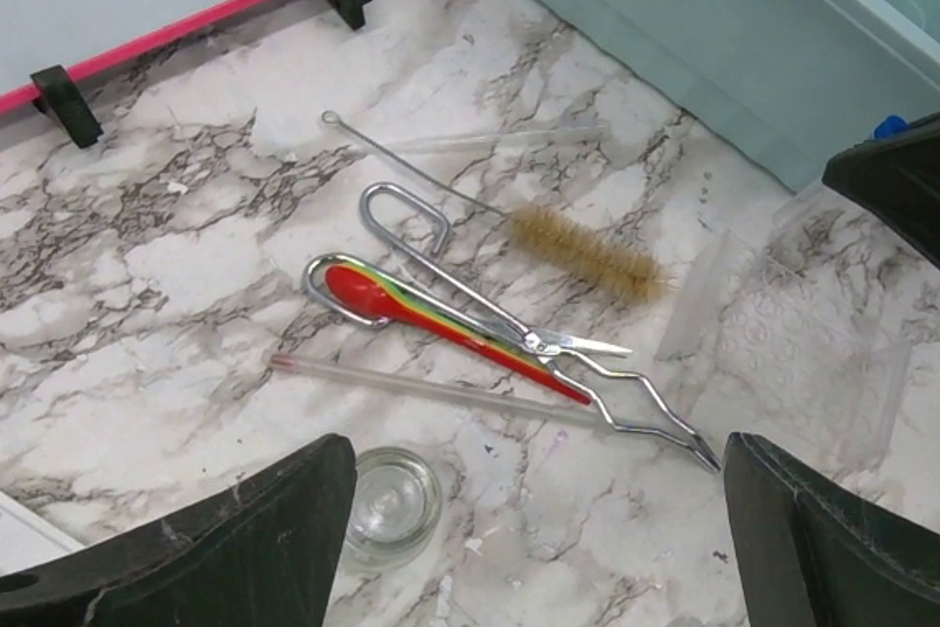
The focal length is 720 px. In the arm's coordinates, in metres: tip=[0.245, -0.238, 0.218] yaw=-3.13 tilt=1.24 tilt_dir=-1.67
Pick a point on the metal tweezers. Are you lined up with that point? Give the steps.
Metal tweezers: pixel (543, 344)
Where the gripper would land if lowered straight down: (418, 545)
Gap right in the picture ~ 0.055 m
Gap up in the picture ~ 0.101 m
Picture right, in the arm's axes = (cos(yaw), sin(yaw)) = (cos(-3.13), sin(-3.13)) = (-1.000, -0.012)
Picture up, in the arm's axes = (-sin(yaw), cos(yaw)) = (0.012, -1.000)
Move = gap right * picture right + gap up * picture up = 0.055 * (-1.000, -0.012) + 0.101 * (0.012, -1.000) = (-0.054, -0.102) m
New position = tip + move = (0.245, -0.238) + (-0.054, -0.102) = (0.191, -0.340) m
Length of the move = sqrt((-0.054)**2 + (-0.102)**2) = 0.115 m
Lined up (within 0.02 m)? 0.115 >= 0.02, so no
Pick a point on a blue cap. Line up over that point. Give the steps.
Blue cap: pixel (893, 124)
Where the gripper would land if lowered straight down: (418, 545)
Gap right in the picture ~ 0.163 m
Gap up in the picture ~ 0.159 m
Picture right, in the arm's axes = (cos(yaw), sin(yaw)) = (cos(-3.13), sin(-3.13)) = (-1.000, -0.012)
Picture up, in the arm's axes = (-sin(yaw), cos(yaw)) = (0.012, -1.000)
Move = gap right * picture right + gap up * picture up = 0.163 * (-1.000, -0.012) + 0.159 * (0.012, -1.000) = (-0.161, -0.161) m
New position = tip + move = (0.245, -0.238) + (-0.161, -0.161) = (0.084, -0.399) m
Length of the move = sqrt((-0.161)**2 + (-0.161)**2) = 0.228 m
Lined up to begin with (within 0.02 m)? 0.228 >= 0.02, so no
